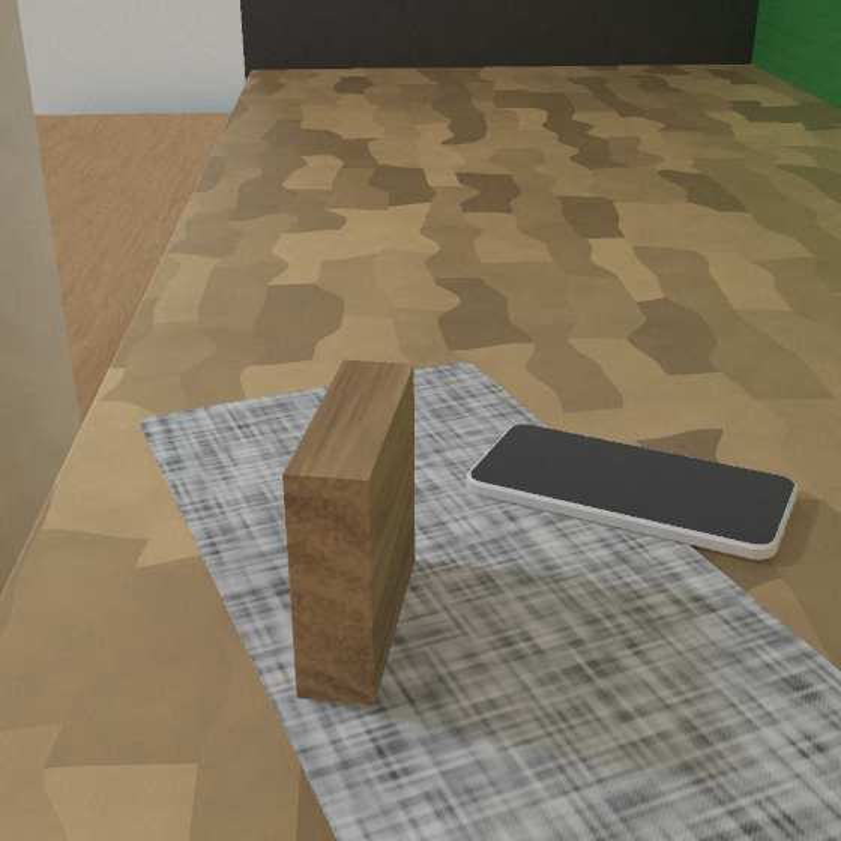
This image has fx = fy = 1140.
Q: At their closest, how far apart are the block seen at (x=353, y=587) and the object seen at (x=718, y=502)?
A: about 2.6 in
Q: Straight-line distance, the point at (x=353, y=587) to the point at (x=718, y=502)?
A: about 8.9 in
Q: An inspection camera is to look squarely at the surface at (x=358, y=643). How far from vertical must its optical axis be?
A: about 90 deg
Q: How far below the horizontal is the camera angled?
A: about 26 deg
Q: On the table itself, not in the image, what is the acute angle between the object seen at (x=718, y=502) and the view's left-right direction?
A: about 26 deg
